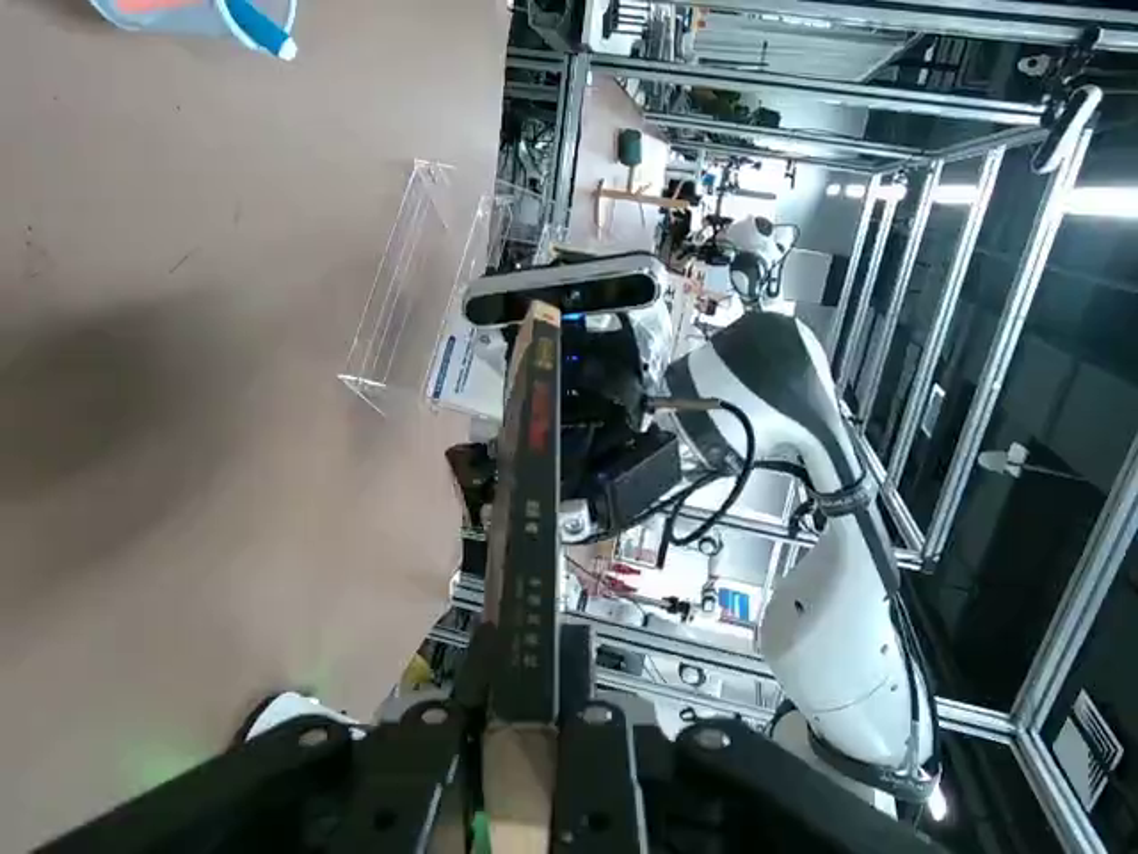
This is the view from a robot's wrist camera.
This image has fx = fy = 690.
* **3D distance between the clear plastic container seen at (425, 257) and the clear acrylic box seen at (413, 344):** 12.8 cm.
